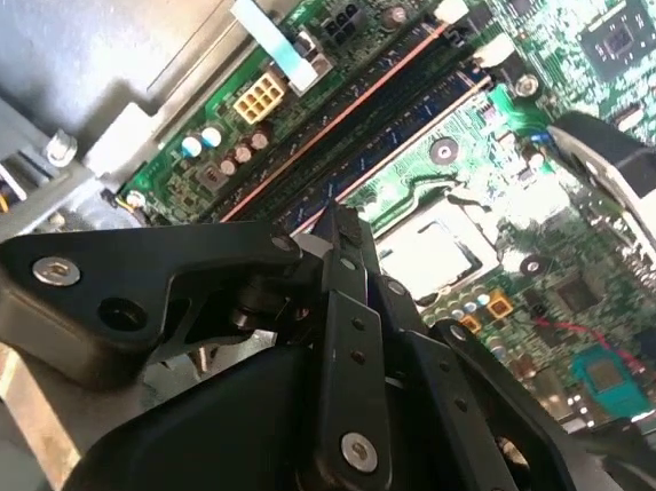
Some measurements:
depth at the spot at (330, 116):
16.2 centimeters.
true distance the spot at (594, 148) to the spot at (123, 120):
18.0 centimeters.
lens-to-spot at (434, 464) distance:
7.3 centimeters.
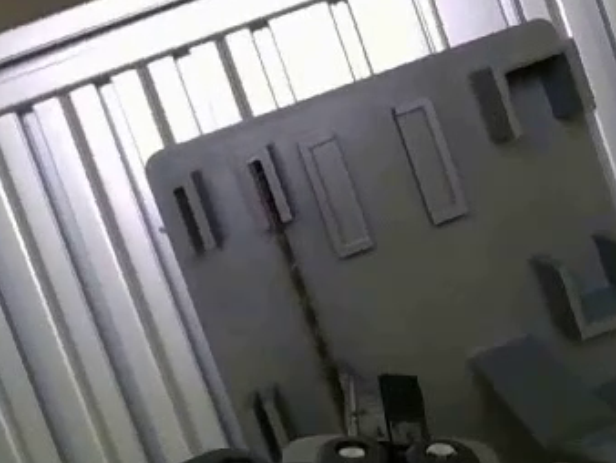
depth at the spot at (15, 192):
34.8 centimeters.
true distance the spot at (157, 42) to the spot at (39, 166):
8.3 centimeters.
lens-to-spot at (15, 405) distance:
35.7 centimeters.
